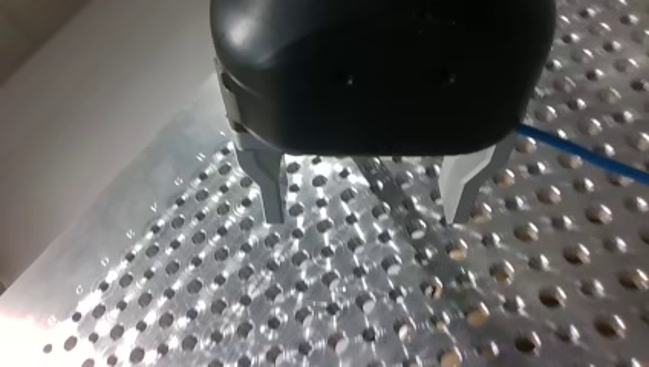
**Question:** What's the camera depth reading for point column 631, row 54?
**Answer:** Somewhere near 22.1 centimeters.

**Question:** Measured from the camera, is point column 32, row 112 farther than point column 430, row 224?
**Answer:** Yes

**Question:** I want to know how far point column 32, row 112 is from point column 631, row 54.
**Answer:** About 188.6 centimeters apart.

**Question:** Between point column 522, row 149 and point column 68, row 298, what's closest to the camera?
**Answer:** Looks like point column 522, row 149.

